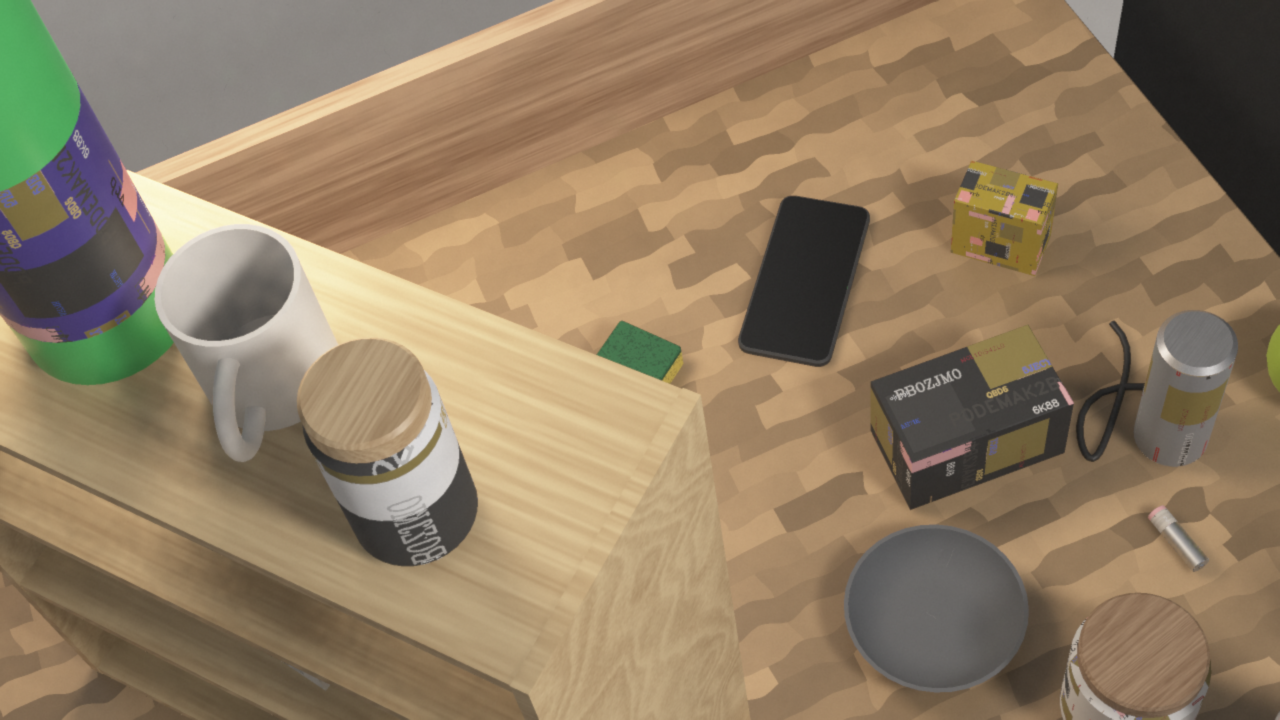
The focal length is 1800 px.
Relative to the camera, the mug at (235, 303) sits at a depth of 90 cm.
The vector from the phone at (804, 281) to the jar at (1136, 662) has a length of 43 cm.
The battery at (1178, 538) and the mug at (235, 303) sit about 70 cm from each other.
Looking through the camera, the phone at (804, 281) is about 142 cm away.
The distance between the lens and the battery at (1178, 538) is 126 cm.
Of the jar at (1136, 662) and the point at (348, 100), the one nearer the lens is the jar at (1136, 662).
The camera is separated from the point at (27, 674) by 132 cm.
